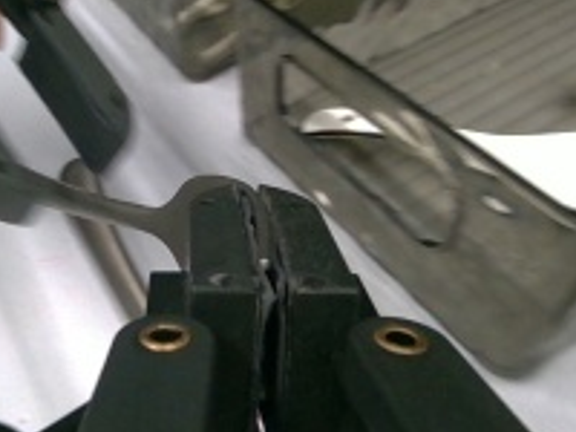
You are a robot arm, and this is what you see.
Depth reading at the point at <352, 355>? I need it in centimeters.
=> Looks like 7.1 centimetres.
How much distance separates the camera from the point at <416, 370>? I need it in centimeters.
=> Estimated at 6.8 centimetres.
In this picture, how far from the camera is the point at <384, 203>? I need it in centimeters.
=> Roughly 21.3 centimetres.
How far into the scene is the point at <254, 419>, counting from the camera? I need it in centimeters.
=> Somewhere near 8.0 centimetres.
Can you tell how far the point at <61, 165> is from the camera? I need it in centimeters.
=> Somewhere near 26.8 centimetres.
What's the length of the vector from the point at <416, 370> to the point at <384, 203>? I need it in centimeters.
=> My estimate is 14.7 centimetres.
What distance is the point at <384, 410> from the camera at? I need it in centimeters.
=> Roughly 6.4 centimetres.
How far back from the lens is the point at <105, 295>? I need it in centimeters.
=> Around 22.4 centimetres.
